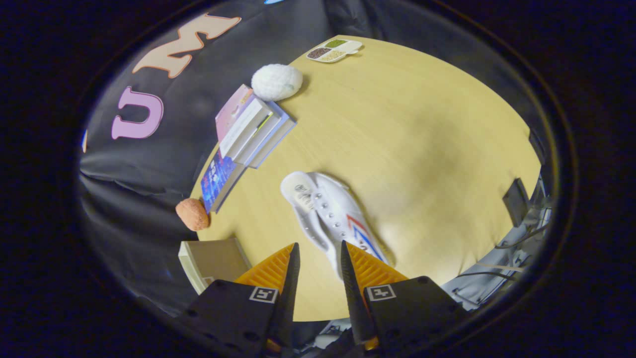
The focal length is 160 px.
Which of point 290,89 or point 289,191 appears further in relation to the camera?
point 290,89

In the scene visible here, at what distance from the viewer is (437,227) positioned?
21.0 centimetres

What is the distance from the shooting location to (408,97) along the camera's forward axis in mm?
253

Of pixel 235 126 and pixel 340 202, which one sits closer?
pixel 340 202

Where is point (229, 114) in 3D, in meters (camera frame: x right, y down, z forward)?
(-0.272, -0.239, 0.377)

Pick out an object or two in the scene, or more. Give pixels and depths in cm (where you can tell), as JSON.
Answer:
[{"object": "yellow wooden tabletop", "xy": [422, 149], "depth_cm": 23.8}, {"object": "divided snack tray", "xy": [334, 50]}, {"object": "orange ball", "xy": [192, 214], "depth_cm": 46.7}, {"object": "white fluffy ball", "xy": [277, 82], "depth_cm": 31.1}]

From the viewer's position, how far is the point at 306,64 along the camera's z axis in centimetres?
39.1

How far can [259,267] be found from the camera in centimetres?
9.7

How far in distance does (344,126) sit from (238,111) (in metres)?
0.285

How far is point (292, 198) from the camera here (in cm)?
25.5

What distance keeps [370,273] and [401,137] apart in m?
0.259

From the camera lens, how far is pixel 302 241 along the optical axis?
32.0 cm

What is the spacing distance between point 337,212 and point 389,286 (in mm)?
172

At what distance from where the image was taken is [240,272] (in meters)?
0.332

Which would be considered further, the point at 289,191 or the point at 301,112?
the point at 301,112

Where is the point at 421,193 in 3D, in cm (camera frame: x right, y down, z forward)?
(16.2, 1.5, 23.2)

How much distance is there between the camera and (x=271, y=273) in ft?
0.297

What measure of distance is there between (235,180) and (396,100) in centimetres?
48.4
